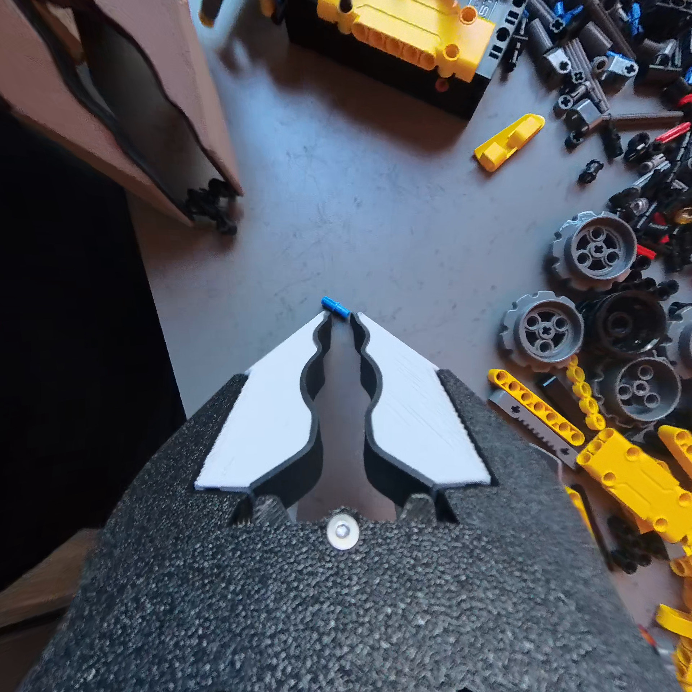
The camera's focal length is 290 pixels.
> I need the depth offset of the surface at (672, 463) relative to the surface at (162, 595), please. In meters, please. Roughly is fine.
0.10
> 0.1 m — is the surface at (49, 631) closer than that to the camera? (yes/no)
No.
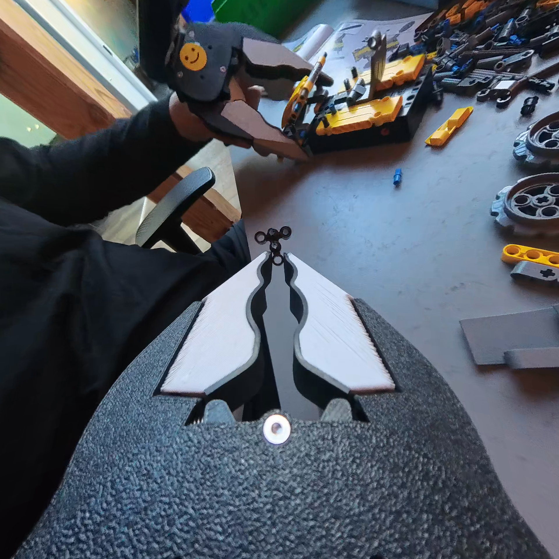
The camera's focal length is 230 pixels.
> I need the depth offset of the chair armrest at pixel (178, 199) relative to the blue pin at pixel (397, 176), please. In meters, please. Roughly is fine.
0.29
> 0.05 m — is the grey panel at pixel (508, 335) closer than that to the camera? (yes/no)
No.
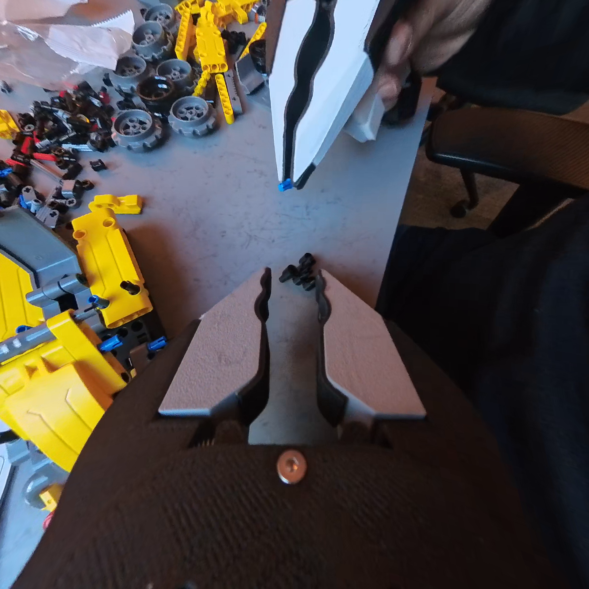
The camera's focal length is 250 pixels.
> I need the depth offset of the chair at pixel (497, 153) relative to the blue pin at pixel (284, 185), please. In meters, please. Roughly is fine.
0.12
> 0.4 m — is the grey table at pixel (207, 223) closer than that to the camera? (yes/no)
Yes.
